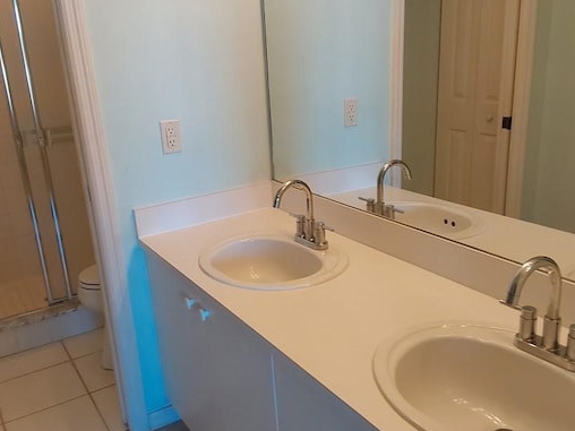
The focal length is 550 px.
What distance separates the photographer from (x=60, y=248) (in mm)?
2929

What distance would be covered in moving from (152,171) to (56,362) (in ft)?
4.14

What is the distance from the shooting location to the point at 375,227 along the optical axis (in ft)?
5.52

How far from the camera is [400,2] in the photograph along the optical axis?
160 centimetres

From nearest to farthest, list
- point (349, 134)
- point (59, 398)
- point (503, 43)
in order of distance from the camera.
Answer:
1. point (503, 43)
2. point (349, 134)
3. point (59, 398)

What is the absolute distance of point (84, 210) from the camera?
10.8 ft

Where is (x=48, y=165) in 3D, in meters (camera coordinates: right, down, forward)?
(-1.27, -0.26, 2.91)

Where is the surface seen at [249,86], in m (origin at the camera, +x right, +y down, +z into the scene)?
(-0.14, -0.48, 2.03)

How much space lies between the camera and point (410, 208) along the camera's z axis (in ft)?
5.26

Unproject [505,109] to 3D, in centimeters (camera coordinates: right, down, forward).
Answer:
(53, -26, 133)

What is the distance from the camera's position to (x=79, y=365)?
2534 mm

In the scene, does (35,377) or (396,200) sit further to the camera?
(35,377)

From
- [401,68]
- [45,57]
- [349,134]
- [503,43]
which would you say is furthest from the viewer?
[45,57]

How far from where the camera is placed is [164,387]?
82.1 inches

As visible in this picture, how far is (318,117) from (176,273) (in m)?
0.82

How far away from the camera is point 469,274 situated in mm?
1371

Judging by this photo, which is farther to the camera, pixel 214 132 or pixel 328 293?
pixel 214 132

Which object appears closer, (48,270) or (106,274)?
(106,274)

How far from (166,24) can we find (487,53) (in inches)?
39.9

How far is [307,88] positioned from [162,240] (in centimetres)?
77

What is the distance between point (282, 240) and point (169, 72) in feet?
2.21

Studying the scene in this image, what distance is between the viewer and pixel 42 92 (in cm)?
300

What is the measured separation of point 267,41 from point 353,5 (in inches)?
13.5
